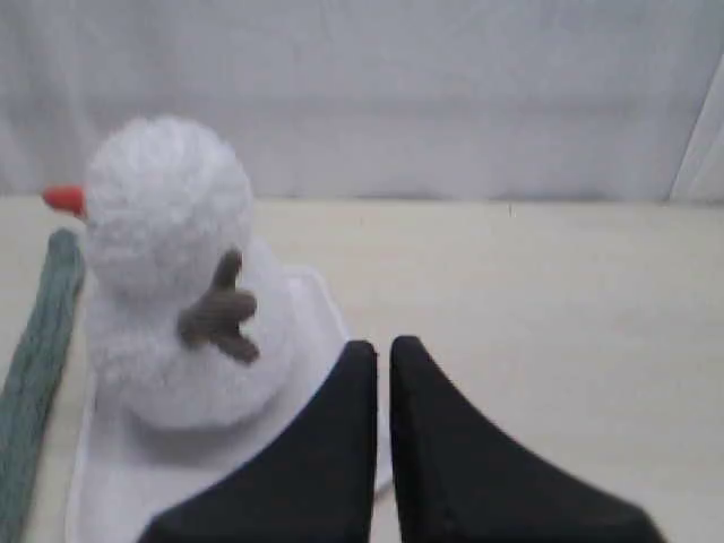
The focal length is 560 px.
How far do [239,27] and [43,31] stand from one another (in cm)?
21.7

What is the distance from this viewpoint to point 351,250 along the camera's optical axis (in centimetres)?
60.1

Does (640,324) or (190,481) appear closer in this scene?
(190,481)

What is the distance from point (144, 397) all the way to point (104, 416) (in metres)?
0.08

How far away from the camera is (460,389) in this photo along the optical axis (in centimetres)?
41.5

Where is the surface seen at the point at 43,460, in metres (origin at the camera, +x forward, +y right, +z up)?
(0.355, -0.200, -0.134)

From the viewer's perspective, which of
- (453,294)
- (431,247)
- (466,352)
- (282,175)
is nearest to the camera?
(466,352)

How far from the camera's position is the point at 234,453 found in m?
0.36

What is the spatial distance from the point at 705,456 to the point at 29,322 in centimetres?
52.3

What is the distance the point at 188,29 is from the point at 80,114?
0.570ft

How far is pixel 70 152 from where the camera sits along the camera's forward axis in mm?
698

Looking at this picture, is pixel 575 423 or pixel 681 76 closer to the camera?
pixel 575 423

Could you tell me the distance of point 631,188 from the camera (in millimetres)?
706

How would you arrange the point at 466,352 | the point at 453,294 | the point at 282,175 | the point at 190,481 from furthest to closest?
1. the point at 282,175
2. the point at 453,294
3. the point at 466,352
4. the point at 190,481

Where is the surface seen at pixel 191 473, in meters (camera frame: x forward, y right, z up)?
(0.349, -0.105, -0.139)

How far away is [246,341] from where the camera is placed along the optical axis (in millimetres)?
307

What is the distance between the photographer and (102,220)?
30.6cm

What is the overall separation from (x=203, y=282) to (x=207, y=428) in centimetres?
9.8

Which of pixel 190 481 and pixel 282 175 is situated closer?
pixel 190 481

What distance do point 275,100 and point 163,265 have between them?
0.39 metres

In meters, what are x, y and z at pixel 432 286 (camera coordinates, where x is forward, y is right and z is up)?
(0.539, 0.069, -0.037)

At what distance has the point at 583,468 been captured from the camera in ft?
1.17

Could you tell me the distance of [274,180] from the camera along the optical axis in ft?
2.35
